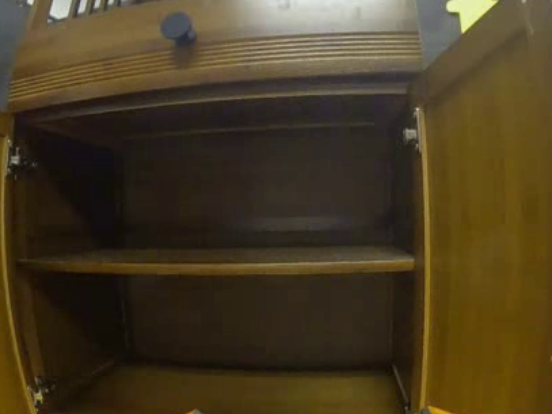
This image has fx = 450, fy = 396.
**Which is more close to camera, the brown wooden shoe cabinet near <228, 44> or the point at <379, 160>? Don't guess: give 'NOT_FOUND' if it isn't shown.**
The brown wooden shoe cabinet near <228, 44>.

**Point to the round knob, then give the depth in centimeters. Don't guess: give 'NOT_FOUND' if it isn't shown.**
<178, 25>, 45 centimetres

